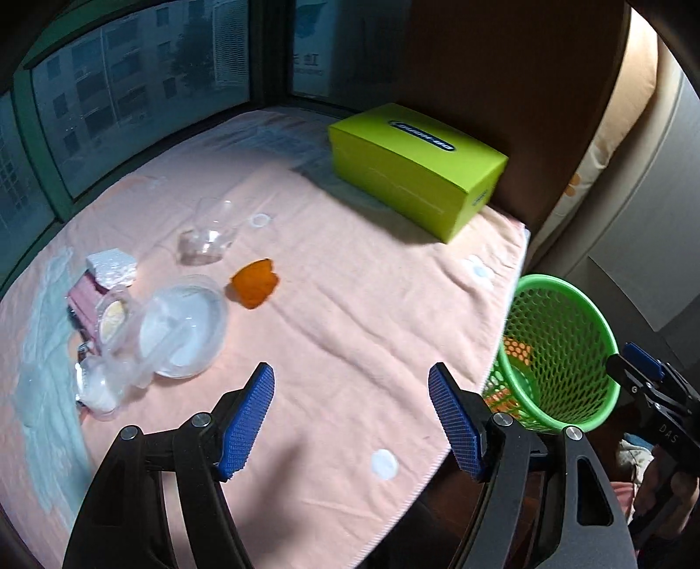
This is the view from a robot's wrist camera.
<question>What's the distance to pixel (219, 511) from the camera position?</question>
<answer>about 4.1 cm</answer>
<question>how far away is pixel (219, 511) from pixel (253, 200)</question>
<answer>about 36.2 cm</answer>
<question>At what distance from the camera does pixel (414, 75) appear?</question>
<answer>about 29.9 cm</answer>
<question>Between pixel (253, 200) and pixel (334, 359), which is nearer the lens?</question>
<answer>pixel (334, 359)</answer>
